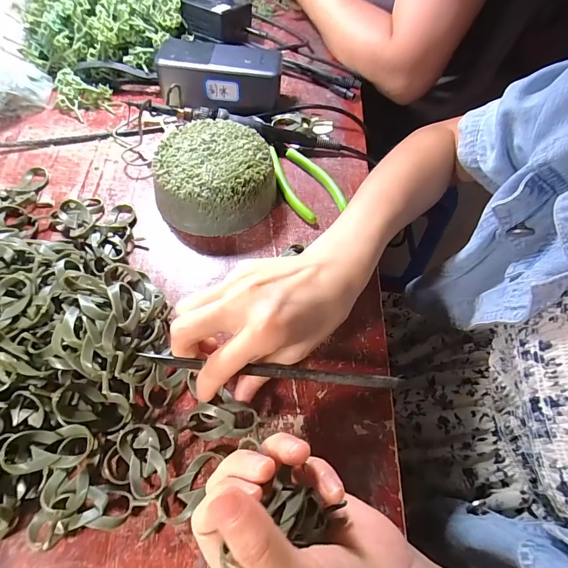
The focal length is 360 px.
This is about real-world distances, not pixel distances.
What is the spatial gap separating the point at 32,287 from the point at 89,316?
0.173 feet

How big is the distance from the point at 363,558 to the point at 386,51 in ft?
1.588

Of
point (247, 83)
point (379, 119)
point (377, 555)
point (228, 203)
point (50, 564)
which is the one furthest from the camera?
point (379, 119)

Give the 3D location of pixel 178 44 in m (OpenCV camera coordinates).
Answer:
(-0.112, -0.254, 0.382)

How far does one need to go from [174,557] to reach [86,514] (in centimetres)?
5.4

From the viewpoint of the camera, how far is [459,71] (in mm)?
531

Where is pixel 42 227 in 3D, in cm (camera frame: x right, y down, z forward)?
(-20.8, -4.9, 31.0)

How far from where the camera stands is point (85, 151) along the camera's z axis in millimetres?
363

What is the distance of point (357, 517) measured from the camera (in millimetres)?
186

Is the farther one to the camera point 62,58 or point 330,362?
point 62,58

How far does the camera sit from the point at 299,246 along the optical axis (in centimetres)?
31.3

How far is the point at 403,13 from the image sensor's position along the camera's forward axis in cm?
39.8

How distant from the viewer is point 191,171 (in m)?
0.298

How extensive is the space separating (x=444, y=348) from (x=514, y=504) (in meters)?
0.146

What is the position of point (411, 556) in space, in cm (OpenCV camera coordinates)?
(6.2, 13.3, 17.5)

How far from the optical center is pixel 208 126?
32.6cm

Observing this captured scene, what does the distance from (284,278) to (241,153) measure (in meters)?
0.149

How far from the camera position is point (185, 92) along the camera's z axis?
390mm

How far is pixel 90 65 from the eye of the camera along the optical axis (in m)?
0.393

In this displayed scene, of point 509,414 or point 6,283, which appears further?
point 509,414

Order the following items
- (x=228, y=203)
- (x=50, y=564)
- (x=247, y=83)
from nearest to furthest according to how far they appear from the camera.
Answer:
(x=50, y=564)
(x=228, y=203)
(x=247, y=83)

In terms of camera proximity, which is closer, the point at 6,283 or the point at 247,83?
the point at 6,283

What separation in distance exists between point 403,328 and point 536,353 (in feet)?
0.754
